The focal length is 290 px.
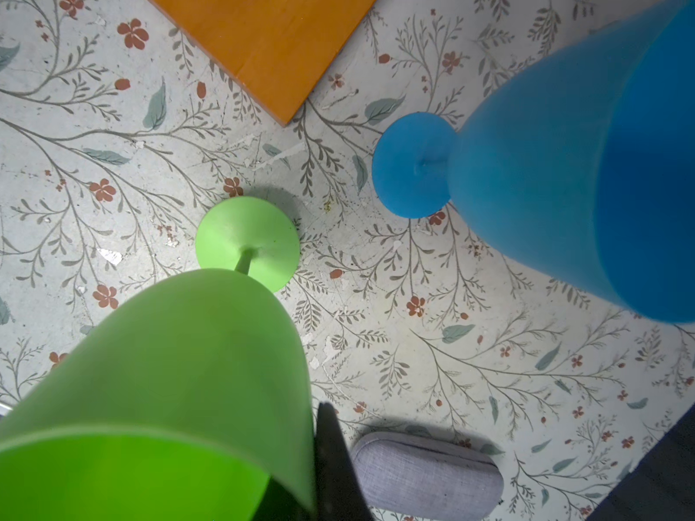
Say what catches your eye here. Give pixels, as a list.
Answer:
- green wine glass (165, 383)

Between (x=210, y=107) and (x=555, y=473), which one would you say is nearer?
(x=210, y=107)

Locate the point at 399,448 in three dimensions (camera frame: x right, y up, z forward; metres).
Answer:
(0.045, -0.159, 0.273)

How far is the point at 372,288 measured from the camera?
25.4 cm

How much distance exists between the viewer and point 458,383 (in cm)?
30.3

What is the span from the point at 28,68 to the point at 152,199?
0.098 meters

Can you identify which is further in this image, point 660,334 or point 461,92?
point 660,334

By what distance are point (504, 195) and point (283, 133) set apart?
0.156 metres

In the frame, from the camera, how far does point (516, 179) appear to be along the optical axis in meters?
0.097

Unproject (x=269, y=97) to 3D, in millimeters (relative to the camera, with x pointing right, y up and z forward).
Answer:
(-50, 97, 179)

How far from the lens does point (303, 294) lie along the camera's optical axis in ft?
0.785

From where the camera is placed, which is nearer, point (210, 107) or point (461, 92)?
point (210, 107)

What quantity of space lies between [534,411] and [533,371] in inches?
1.87

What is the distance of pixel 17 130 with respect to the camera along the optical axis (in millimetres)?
162

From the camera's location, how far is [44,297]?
0.189 m

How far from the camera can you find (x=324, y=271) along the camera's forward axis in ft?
0.784

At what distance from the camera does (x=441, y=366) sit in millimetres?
293

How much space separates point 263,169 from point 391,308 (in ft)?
0.500
